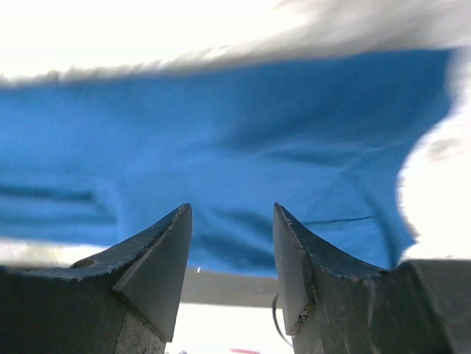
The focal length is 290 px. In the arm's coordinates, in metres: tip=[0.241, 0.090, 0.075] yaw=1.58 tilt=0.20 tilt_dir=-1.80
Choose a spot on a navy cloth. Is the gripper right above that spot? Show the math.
Navy cloth: at (314, 136)
Spot straight below the gripper: (252, 137)
Gap right in the image ≈ 0.039 m
Gap up in the image ≈ 0.004 m
Image right, in the arm's axes = (cos(yaw), sin(yaw)) = (cos(1.58), sin(1.58)) = (-0.009, 1.000)
Image up, in the arm's axes = (-sin(yaw), cos(yaw)) = (-1.000, -0.009)
Move = gap right × image right + gap up × image up = 0.039 × (-0.009, 1.000) + 0.004 × (-1.000, -0.009) = (-0.004, 0.039) m
New position = tip + move = (0.241, 0.090) + (-0.004, 0.039) = (0.237, 0.129) m
Distance to move = √((-0.004)² + 0.039²) = 0.039 m
Lined up (within 0.02 m)? 0.039 ≥ 0.02, so no
